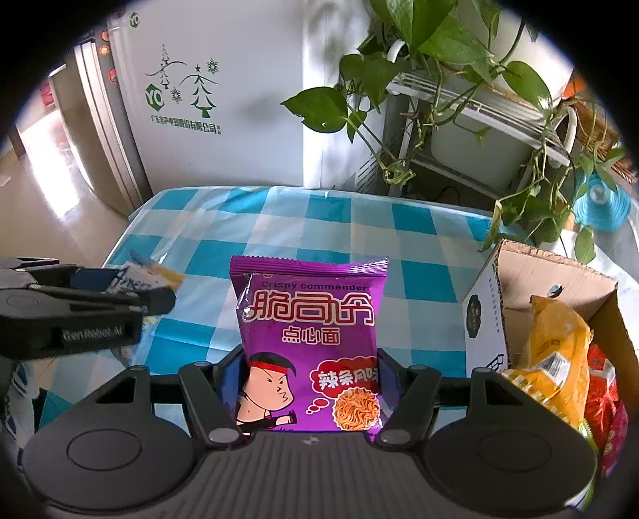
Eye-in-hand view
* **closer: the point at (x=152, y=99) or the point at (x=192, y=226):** the point at (x=192, y=226)
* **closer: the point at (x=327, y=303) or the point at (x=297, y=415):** the point at (x=297, y=415)
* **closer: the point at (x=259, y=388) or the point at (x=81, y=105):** the point at (x=259, y=388)
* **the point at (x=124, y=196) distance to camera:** 69.2 cm
